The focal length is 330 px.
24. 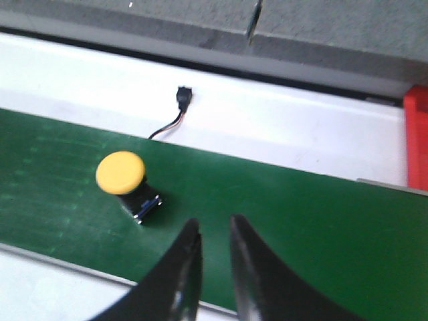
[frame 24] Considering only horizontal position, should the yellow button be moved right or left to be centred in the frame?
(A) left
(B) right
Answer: B
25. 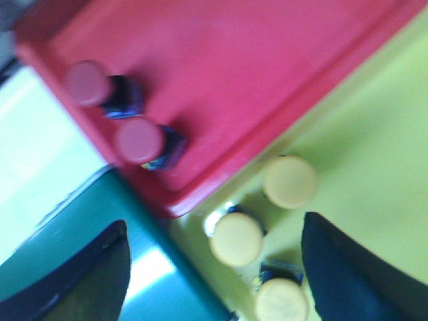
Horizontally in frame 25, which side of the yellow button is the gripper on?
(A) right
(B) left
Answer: B
